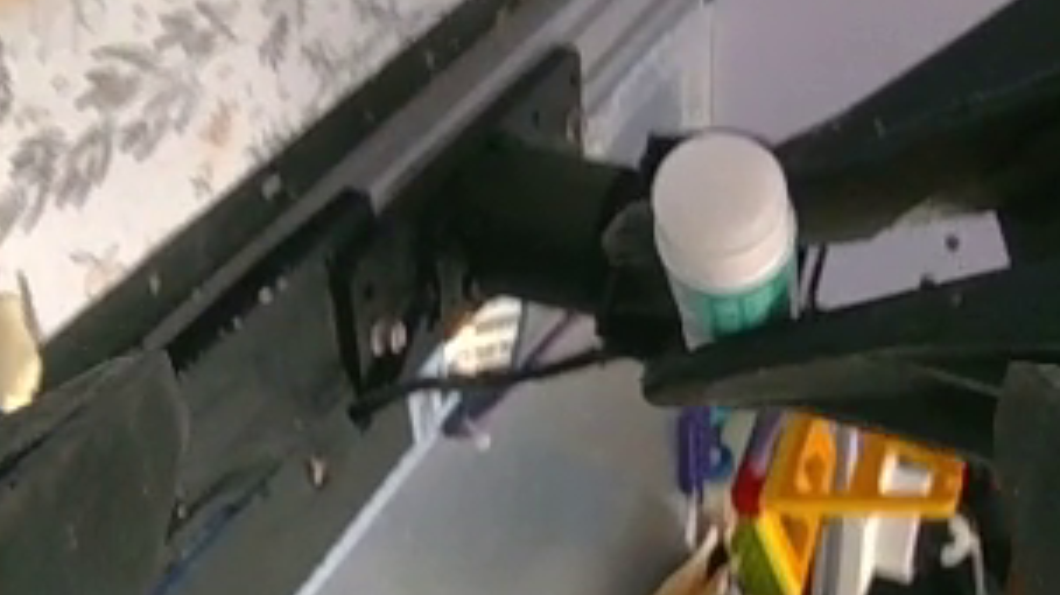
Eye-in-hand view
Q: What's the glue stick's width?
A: 1.9 cm.
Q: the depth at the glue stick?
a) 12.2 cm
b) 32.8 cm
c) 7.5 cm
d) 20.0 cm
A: d
